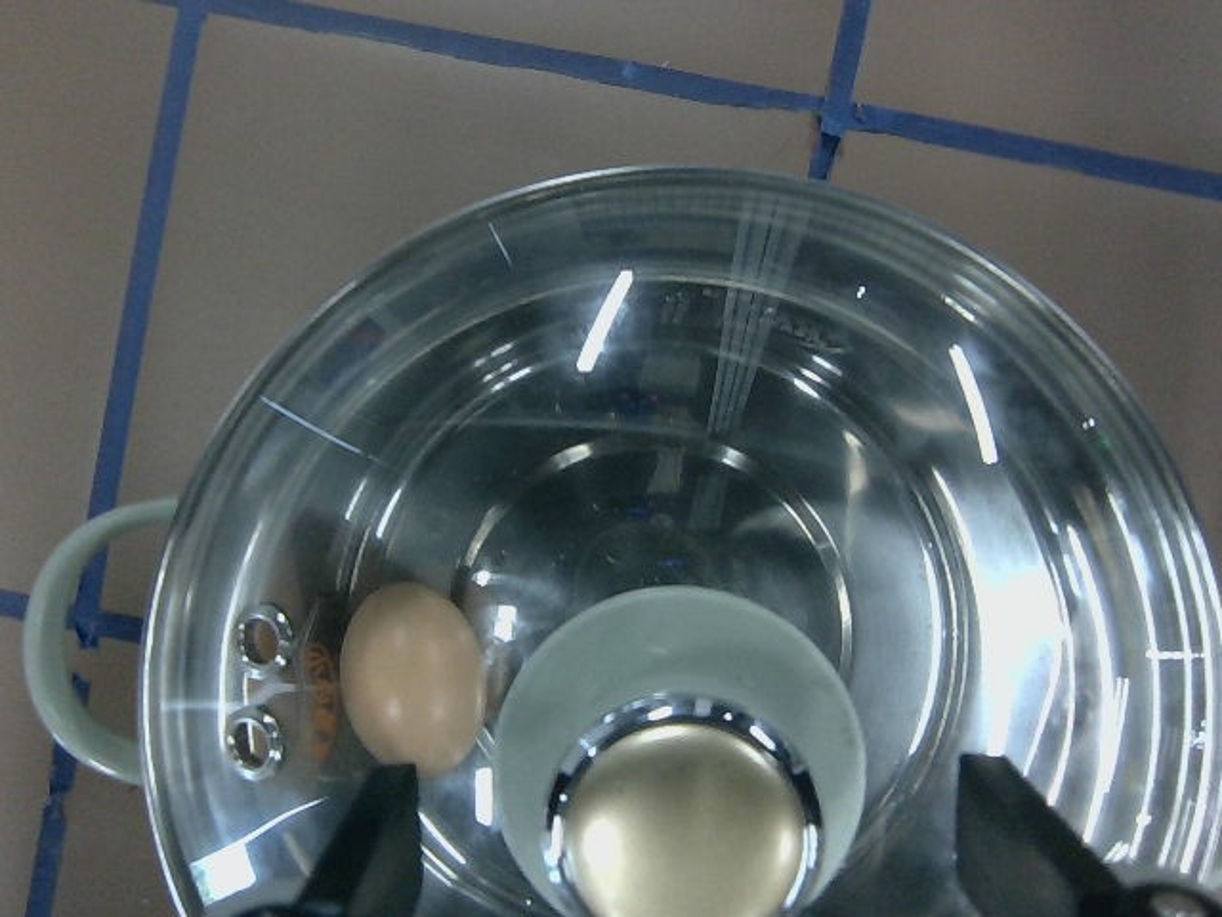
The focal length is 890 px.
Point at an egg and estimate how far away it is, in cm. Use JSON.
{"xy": [409, 658], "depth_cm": 25.9}
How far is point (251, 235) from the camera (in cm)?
33.4
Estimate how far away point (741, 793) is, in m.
0.138
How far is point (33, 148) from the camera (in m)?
0.334
